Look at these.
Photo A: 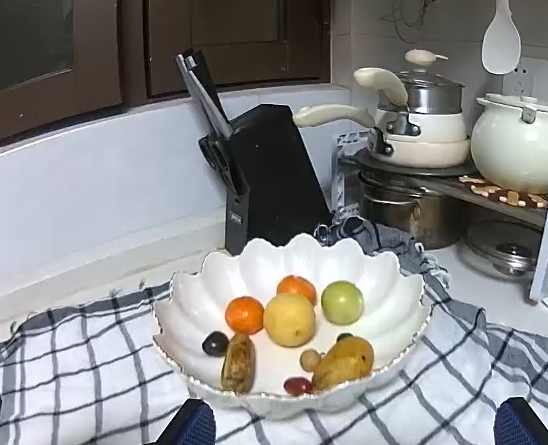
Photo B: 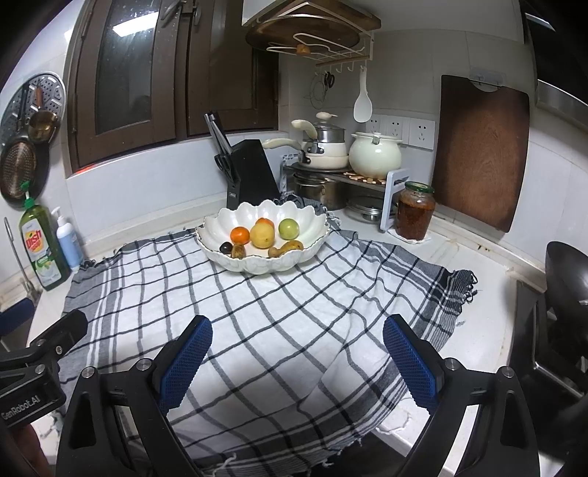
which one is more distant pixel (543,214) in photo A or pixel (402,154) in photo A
pixel (402,154) in photo A

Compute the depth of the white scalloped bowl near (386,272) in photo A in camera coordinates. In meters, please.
0.450

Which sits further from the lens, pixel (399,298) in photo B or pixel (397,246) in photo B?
pixel (397,246) in photo B

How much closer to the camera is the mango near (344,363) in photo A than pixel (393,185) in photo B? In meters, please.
0.208

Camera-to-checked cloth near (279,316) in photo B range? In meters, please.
0.339

